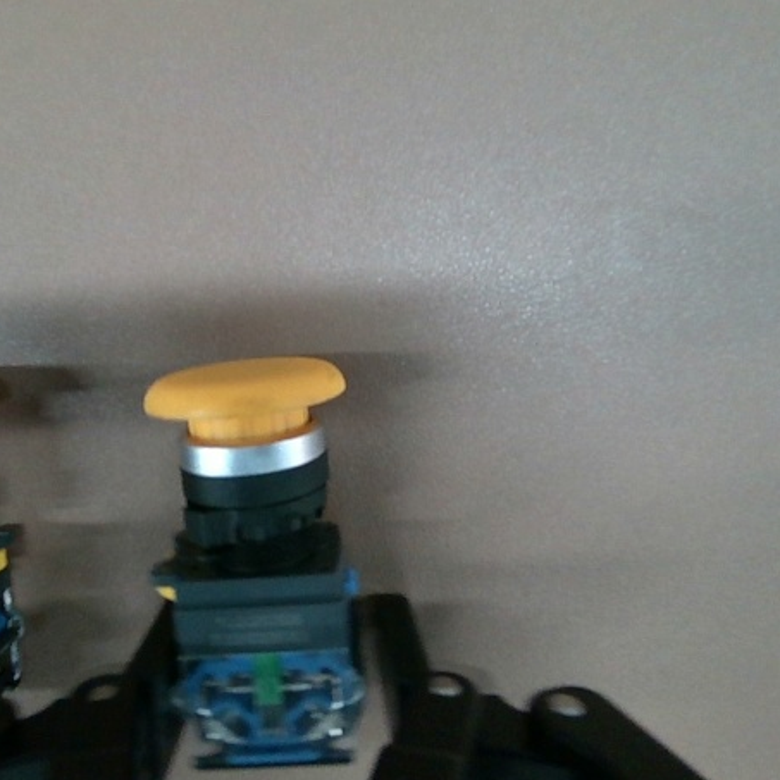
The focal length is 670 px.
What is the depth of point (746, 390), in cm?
14.9
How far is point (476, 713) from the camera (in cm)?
10.9
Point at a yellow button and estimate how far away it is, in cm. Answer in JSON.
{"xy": [259, 400], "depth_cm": 12.5}
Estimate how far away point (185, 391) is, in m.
0.125
